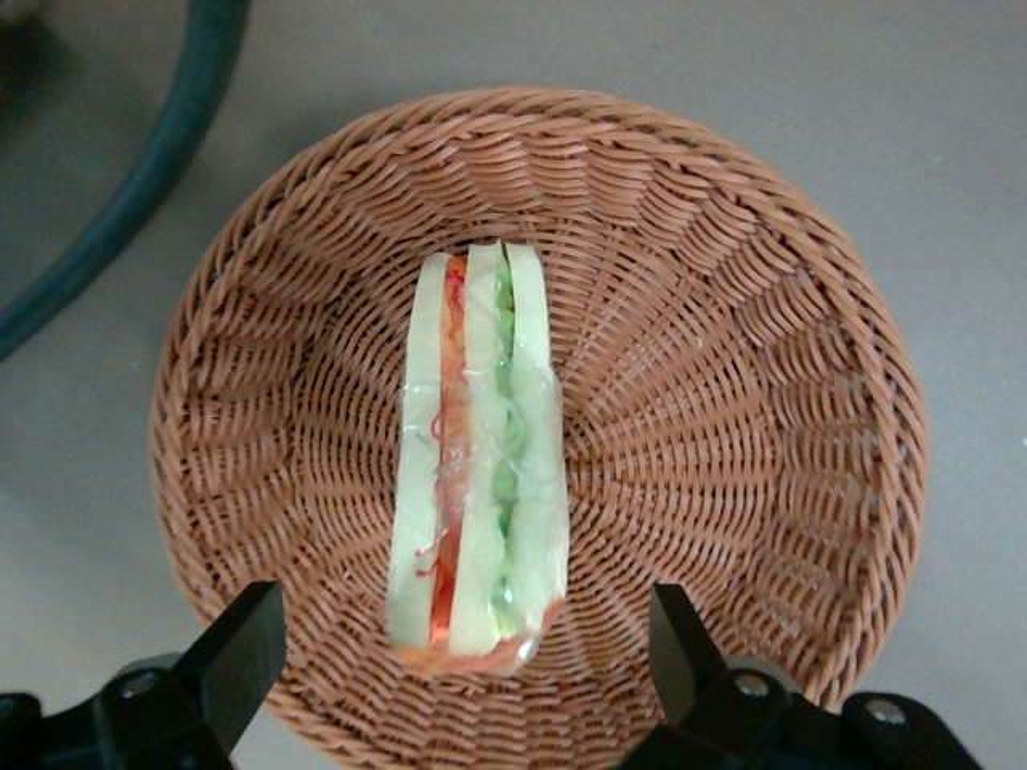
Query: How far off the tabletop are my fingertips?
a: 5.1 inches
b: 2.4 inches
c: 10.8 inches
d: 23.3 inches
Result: a
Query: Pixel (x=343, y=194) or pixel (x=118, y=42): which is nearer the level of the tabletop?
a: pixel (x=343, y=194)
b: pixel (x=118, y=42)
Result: b
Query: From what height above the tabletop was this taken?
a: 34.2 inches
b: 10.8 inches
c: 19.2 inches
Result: b
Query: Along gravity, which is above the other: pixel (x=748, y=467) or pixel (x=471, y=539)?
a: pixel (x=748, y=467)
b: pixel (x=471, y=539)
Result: b
